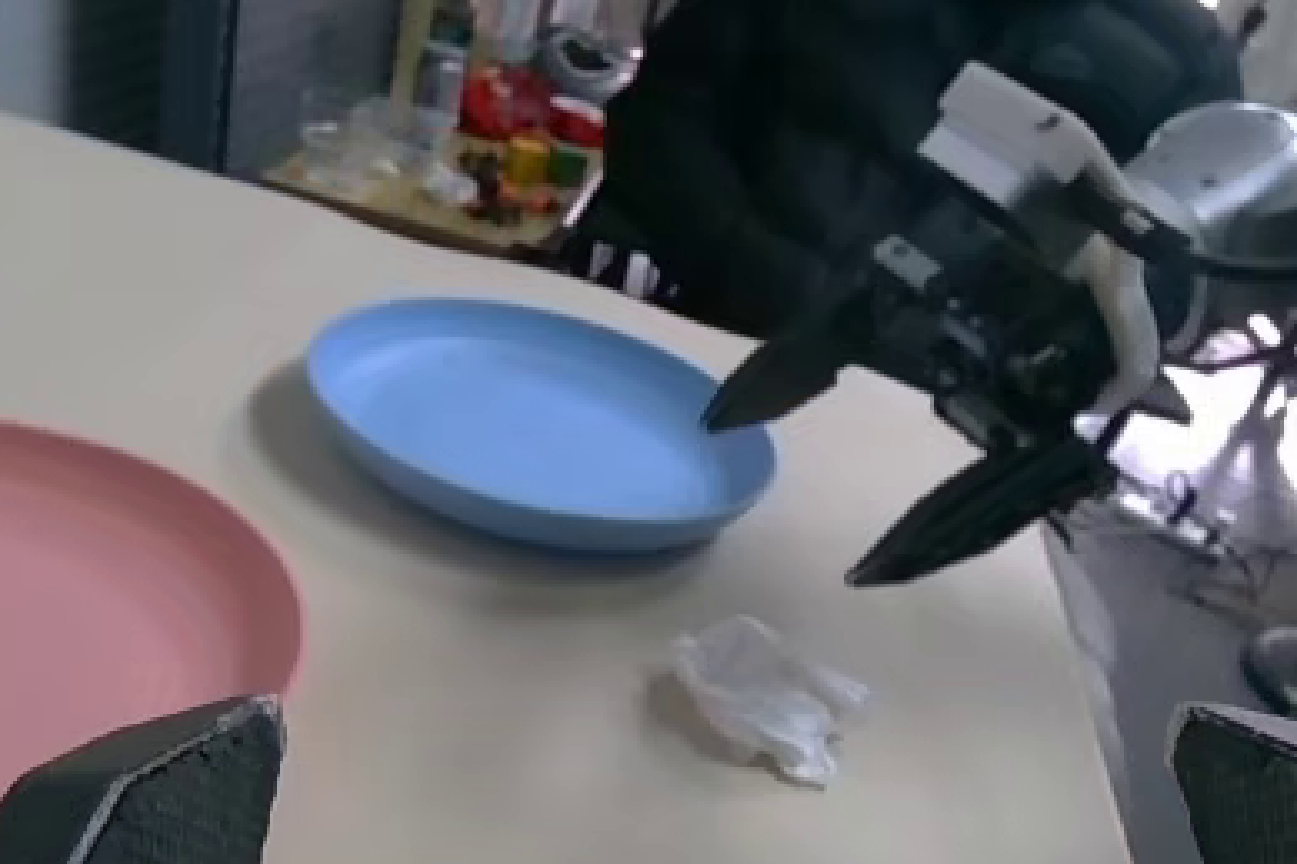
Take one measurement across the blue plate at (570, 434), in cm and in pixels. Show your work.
Actual span: about 18.5 cm
Opposite edges: (308, 370), (768, 484)
Span in the image = sqrt((768 - 308)^2 + (484 - 370)^2) = 474 px
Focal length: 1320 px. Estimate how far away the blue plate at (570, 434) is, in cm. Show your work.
Depth = focal length * actual span / span in the image = 1320 * 18.5 / 474 = 51.5 cm
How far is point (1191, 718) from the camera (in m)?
0.101
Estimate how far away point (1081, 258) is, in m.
0.361
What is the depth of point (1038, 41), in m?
0.993
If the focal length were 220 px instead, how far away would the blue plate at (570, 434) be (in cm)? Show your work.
Depth = focal length * actual span / span in the image = 220 * 18.5 / 474 = 8.6 cm
